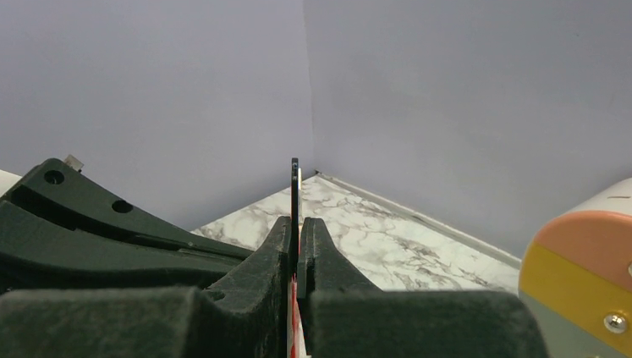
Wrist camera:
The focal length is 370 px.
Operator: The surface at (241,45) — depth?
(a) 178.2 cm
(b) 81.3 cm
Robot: (b) 81.3 cm
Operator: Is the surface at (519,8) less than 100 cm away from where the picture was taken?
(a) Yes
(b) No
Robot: (a) Yes
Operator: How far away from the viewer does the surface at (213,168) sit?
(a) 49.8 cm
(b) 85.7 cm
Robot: (b) 85.7 cm
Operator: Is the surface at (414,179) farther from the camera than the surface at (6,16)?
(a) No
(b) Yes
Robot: (b) Yes
